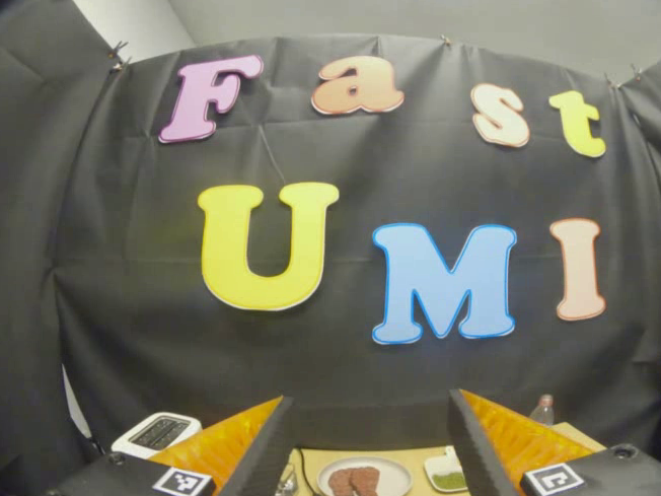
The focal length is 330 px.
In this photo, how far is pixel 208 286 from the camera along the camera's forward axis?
77.9cm

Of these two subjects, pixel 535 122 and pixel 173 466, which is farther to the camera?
pixel 535 122

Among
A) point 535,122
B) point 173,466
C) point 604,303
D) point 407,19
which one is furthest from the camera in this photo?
point 407,19

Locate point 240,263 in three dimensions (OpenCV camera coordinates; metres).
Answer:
(-0.224, 0.042, 0.785)

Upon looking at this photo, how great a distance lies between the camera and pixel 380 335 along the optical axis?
77.4cm

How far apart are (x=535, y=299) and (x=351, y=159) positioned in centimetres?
66.4

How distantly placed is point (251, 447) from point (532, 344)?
0.889 meters

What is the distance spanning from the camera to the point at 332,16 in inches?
76.12

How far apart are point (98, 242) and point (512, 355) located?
1.238 meters

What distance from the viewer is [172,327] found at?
0.772 meters

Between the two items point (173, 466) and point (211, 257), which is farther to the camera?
point (211, 257)

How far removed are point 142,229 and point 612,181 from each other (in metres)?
1.485

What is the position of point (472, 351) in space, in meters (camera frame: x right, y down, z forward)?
(0.368, 0.309, 0.749)

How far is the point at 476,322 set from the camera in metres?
0.759

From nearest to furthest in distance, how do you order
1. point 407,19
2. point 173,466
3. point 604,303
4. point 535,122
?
point 173,466 → point 604,303 → point 535,122 → point 407,19

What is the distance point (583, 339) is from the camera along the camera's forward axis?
70.8 centimetres

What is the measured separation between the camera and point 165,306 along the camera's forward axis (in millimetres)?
777

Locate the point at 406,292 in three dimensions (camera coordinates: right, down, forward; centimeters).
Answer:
(18.6, 12.5, 77.7)

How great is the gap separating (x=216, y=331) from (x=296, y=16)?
2.639m

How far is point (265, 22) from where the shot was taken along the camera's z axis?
204.3 cm

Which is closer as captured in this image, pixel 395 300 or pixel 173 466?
pixel 173 466

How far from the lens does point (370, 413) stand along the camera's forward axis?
74.4 centimetres

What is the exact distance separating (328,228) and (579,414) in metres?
1.035
